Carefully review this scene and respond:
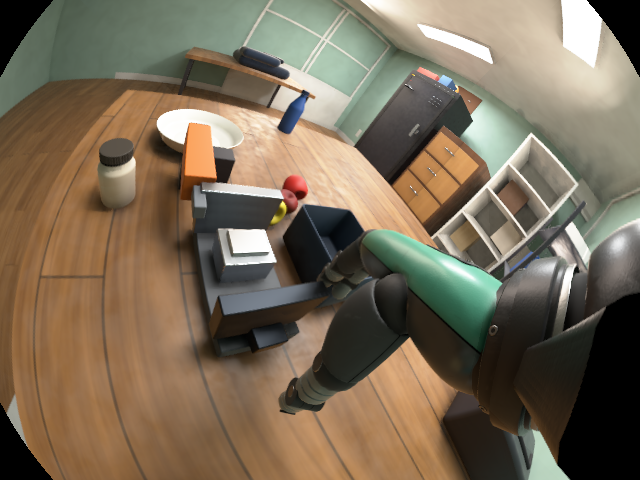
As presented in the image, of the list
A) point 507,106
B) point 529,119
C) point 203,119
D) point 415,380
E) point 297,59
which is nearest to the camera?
point 415,380

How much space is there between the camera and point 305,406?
0.387ft

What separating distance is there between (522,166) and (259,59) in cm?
368.8

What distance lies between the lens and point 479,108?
2.395 m

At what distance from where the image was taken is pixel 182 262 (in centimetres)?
27.2

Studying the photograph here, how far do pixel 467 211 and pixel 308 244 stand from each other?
2.461 m

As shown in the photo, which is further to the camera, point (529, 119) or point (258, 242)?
point (529, 119)

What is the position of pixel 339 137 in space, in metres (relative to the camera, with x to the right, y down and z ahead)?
(0.459, -2.412, 4.687)

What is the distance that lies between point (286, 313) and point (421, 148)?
2896mm

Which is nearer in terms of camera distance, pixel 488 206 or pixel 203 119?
pixel 203 119

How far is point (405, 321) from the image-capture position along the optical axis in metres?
0.084

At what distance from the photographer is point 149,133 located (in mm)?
389

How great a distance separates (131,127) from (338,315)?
66.3cm

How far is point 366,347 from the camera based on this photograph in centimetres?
9.0

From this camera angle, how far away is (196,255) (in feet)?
0.912

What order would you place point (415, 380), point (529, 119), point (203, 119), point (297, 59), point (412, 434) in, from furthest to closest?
point (297, 59) → point (529, 119) → point (203, 119) → point (415, 380) → point (412, 434)

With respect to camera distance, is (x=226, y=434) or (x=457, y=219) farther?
(x=457, y=219)

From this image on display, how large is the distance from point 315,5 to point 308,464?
4.821 meters

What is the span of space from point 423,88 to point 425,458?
335.7 cm

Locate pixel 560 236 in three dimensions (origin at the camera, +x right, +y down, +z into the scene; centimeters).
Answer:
(143.1, -2.1, 70.6)

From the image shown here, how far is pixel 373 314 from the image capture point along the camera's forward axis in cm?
9.0

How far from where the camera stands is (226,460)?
0.134m

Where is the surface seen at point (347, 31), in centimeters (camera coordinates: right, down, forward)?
(53.5, -405.5, 278.6)
